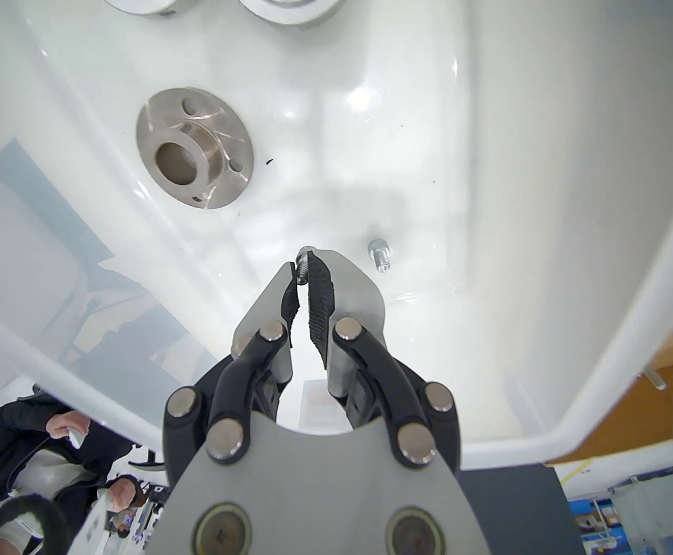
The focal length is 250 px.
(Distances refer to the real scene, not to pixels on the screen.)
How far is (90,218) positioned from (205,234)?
76mm

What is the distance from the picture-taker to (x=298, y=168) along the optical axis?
129 millimetres

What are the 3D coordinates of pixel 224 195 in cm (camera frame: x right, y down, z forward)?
(-5.1, -3.8, 13.2)

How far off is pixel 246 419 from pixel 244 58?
132mm

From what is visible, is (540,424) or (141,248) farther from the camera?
(141,248)

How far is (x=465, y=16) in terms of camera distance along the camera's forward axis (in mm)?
87

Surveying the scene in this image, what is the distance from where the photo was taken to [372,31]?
0.092 meters

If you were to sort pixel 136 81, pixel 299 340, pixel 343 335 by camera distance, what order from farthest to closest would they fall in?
pixel 299 340 > pixel 136 81 > pixel 343 335

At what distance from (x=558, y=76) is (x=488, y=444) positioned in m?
0.167

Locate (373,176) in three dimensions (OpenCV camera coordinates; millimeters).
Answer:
(26, -47, 128)

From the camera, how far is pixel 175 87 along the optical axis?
0.362 feet

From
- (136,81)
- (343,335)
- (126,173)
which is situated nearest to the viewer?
(343,335)

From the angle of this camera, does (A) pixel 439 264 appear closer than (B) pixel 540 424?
No

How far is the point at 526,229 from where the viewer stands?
139 mm

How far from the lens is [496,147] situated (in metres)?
0.115

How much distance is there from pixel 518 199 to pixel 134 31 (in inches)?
7.76

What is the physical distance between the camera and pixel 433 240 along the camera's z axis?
0.487ft

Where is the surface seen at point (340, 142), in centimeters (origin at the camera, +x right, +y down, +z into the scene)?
(0.9, -6.0, 11.9)

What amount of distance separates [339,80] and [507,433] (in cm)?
17.7

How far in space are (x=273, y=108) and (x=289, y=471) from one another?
131 millimetres

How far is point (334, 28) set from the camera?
9.3 centimetres

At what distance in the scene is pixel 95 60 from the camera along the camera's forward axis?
4.15 inches

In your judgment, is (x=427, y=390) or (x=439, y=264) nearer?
(x=427, y=390)
